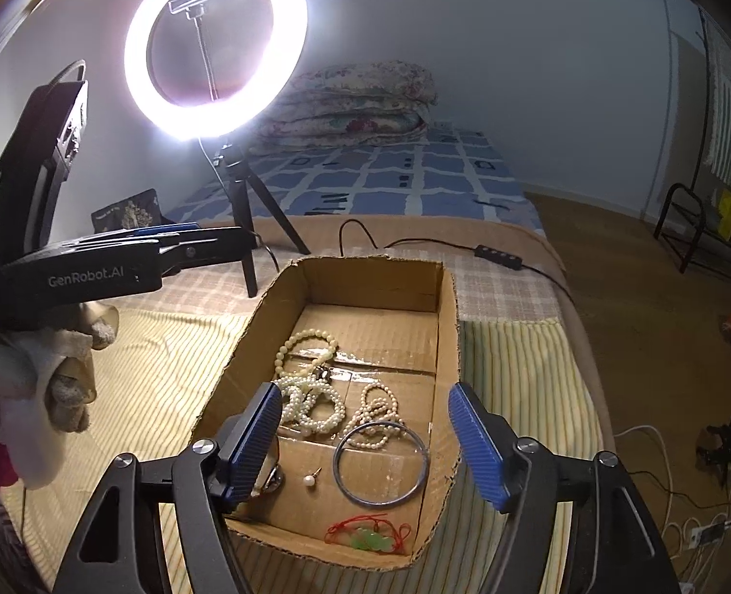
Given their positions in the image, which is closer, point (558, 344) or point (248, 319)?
point (558, 344)

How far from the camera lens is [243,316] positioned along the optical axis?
0.34 meters

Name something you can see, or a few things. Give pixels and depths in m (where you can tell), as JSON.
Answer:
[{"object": "pearl earring", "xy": [309, 480], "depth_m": 0.190}, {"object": "red-cord jade pendant", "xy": [368, 537]}, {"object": "pale bead bracelet", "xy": [307, 347]}, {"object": "coiled white pearl strand", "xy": [313, 402]}, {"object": "black tripod", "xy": [241, 200], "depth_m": 0.348}, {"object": "open cardboard box", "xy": [446, 320]}]

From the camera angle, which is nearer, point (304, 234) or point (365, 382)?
point (365, 382)

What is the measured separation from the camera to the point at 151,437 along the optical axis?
223 millimetres

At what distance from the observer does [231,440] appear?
0.08 metres

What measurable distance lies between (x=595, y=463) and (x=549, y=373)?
8.31 inches

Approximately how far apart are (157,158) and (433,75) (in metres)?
1.22

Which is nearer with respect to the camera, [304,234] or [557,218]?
[304,234]

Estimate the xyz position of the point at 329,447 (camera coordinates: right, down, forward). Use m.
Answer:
(-0.029, 0.119, 0.214)

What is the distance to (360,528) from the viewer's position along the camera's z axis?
6.35 inches

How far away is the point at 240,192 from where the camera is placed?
0.34m

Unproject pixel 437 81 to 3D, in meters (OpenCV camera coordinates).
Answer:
(0.342, -1.029, 1.122)

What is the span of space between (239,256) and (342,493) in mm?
177

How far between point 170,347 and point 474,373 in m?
0.35

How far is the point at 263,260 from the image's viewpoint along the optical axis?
0.44m

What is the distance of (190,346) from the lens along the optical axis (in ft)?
1.03

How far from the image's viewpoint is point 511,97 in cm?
108.4
